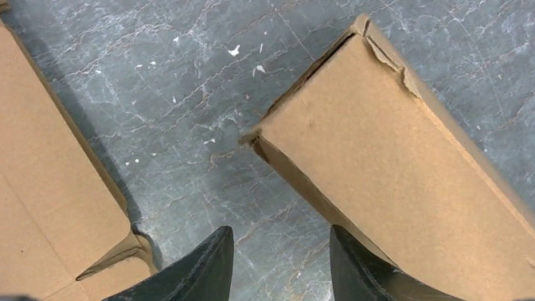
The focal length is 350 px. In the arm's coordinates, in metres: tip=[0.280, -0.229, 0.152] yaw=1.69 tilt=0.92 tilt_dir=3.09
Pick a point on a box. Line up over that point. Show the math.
Box: pixel (41, 241)
Spot straight below the gripper: (245, 215)
Error right in the image ≈ -0.145 m
Error up in the image ≈ -0.015 m
Image right, in the arm's axes = (cos(yaw), sin(yaw)) = (cos(1.69), sin(1.69)) = (-0.119, 0.993)
Image up, in the arm's axes = (-sin(yaw), cos(yaw)) = (-0.993, -0.119)
Move = error right · image right + error up · image up = -0.145 · (-0.119, 0.993) + (-0.015) · (-0.993, -0.119) = (0.032, -0.142) m
Target = tip + move = (0.280, -0.229) + (0.032, -0.142) = (0.312, -0.371) m
Distance to move = √(0.032² + (-0.142)²) = 0.146 m
Already lined up (within 0.02 m)? 0.146 ≥ 0.02, so no
